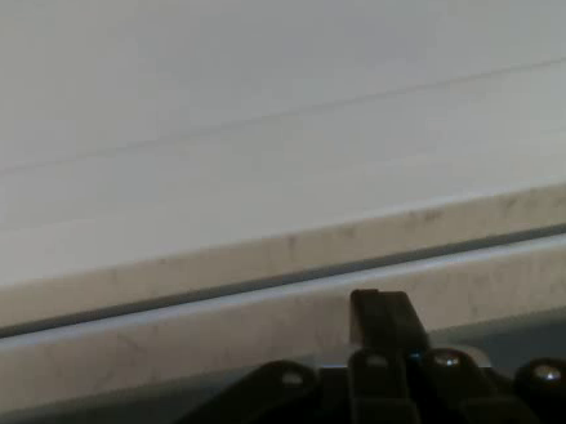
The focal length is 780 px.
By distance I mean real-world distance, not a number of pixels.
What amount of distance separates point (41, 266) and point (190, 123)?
0.074 m

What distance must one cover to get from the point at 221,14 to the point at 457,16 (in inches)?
3.70

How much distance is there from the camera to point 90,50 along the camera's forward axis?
1.014ft

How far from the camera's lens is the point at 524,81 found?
0.260 meters

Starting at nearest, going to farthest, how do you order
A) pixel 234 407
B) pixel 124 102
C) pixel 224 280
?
pixel 234 407 < pixel 224 280 < pixel 124 102

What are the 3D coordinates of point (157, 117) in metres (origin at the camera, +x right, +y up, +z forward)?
(-0.043, 0.033, 0.267)

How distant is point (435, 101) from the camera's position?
10.11 inches

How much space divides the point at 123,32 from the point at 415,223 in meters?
0.160

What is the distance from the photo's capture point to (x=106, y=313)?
8.79 inches

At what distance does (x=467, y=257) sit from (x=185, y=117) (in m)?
0.104

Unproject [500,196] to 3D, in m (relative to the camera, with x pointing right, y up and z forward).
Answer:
(0.060, 0.004, 0.221)

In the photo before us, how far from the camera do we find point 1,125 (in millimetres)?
273

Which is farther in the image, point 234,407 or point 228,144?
point 228,144

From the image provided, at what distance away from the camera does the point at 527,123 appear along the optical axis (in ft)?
0.797

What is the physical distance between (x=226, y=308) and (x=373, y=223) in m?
0.048

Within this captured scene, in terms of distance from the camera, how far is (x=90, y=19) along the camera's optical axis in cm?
33.0

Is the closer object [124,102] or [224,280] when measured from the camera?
[224,280]

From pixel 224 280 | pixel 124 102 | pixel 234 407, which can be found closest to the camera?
pixel 234 407

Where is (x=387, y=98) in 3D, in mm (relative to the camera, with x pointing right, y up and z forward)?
(35, 38, 261)

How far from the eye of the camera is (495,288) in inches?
9.19

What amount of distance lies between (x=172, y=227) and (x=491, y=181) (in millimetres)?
92

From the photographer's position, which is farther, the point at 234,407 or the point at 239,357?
the point at 239,357

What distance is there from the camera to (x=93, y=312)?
222mm
